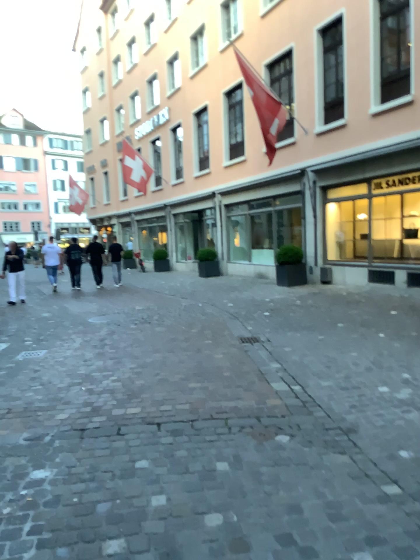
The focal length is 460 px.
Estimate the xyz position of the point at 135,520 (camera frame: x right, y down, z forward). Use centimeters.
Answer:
(-35, 116, 216)

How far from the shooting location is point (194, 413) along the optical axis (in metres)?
3.51

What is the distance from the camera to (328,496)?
7.70 ft

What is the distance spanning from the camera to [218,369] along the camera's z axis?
15.2 ft

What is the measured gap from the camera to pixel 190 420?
11.1 feet

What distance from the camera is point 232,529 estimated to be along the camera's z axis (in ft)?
6.85

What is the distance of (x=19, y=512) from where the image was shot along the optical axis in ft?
7.43

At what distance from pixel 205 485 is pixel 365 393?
190 cm

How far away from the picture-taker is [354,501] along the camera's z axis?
231 cm

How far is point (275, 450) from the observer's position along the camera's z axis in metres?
2.88

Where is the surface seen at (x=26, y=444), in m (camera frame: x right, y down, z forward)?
(-1.24, 1.16, 3.12)

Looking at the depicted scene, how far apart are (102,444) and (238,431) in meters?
0.92

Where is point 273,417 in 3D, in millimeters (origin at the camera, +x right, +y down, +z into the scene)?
(479, 1071, 3412)

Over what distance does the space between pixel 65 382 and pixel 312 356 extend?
2.53m

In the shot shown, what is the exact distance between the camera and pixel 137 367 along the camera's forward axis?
4.82m
